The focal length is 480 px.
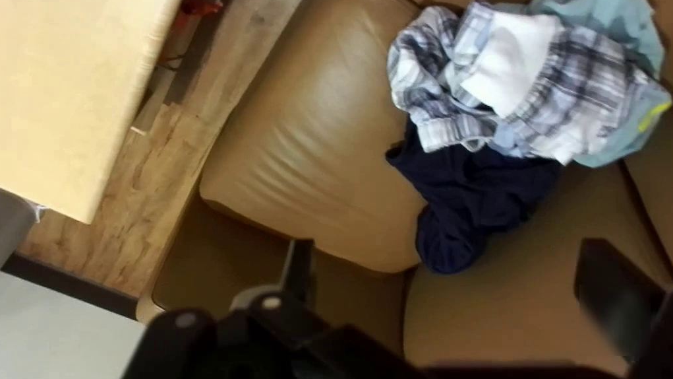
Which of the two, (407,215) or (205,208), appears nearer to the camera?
(407,215)

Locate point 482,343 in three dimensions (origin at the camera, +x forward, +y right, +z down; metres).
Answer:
(0.862, 0.266, 0.281)

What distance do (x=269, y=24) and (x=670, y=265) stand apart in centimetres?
98.3

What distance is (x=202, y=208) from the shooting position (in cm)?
100.1

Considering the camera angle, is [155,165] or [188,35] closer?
[188,35]

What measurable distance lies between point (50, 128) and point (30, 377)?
1499 mm

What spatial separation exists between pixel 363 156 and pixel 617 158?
41.6 cm

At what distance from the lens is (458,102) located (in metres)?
0.640

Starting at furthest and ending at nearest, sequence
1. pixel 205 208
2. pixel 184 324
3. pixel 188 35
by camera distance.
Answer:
pixel 188 35
pixel 205 208
pixel 184 324

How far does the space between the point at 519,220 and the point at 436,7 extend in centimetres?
41.3

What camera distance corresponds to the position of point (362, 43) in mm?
687

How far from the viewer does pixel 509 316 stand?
0.828 m

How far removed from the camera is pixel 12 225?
179.0cm

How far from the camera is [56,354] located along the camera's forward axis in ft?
6.627

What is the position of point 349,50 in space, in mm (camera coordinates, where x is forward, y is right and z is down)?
(699, 19, -198)

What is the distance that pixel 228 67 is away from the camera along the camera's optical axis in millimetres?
1314

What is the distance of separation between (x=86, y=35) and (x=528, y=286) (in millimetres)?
815

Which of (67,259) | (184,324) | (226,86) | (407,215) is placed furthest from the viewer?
(67,259)

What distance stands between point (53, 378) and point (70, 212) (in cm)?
124.4

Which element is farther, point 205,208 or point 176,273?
point 205,208

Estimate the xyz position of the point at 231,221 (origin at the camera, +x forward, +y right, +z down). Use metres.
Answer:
(1.011, -0.217, 0.067)

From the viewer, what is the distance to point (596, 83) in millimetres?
578

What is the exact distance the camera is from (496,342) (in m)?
0.837
